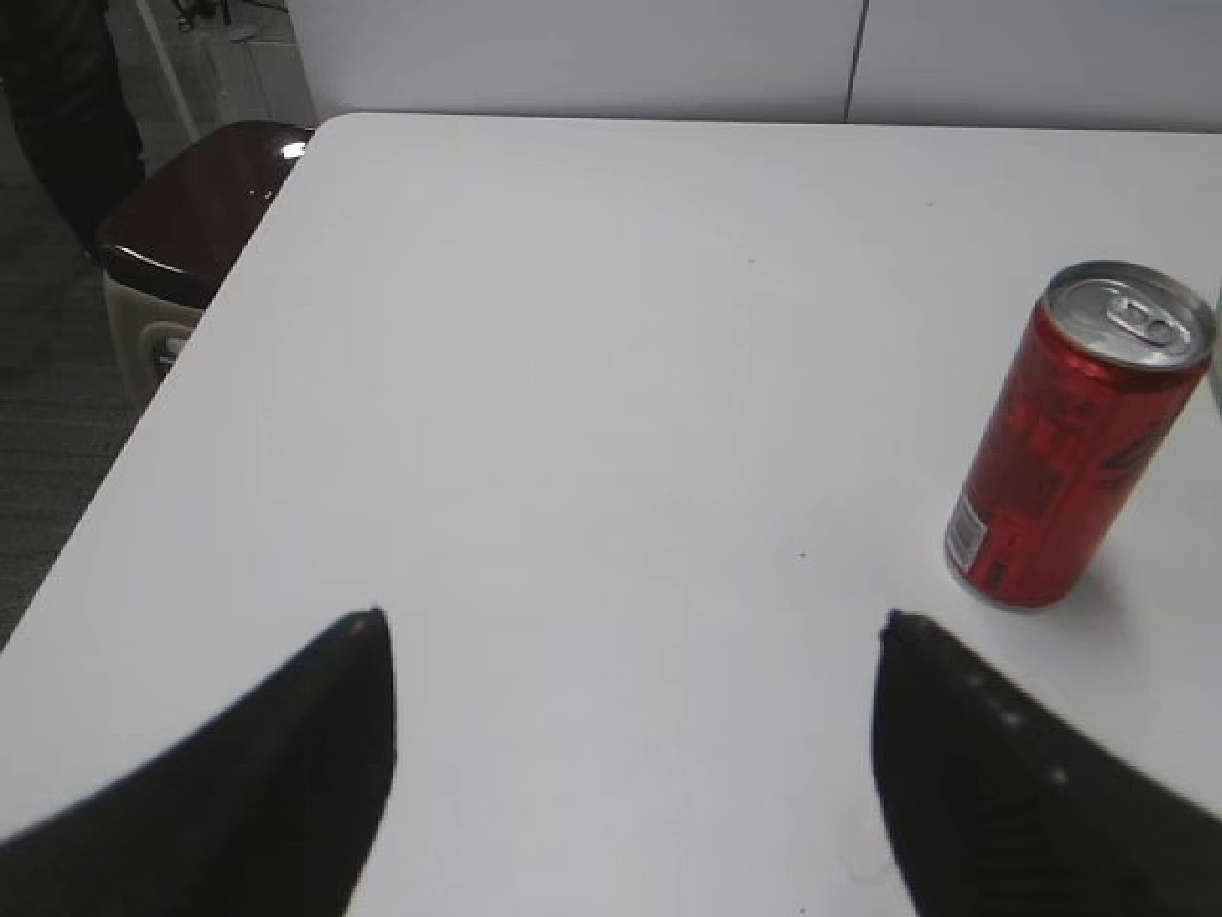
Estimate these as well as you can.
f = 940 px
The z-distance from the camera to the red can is 33.0 cm.
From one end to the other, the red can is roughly 14.2 cm.
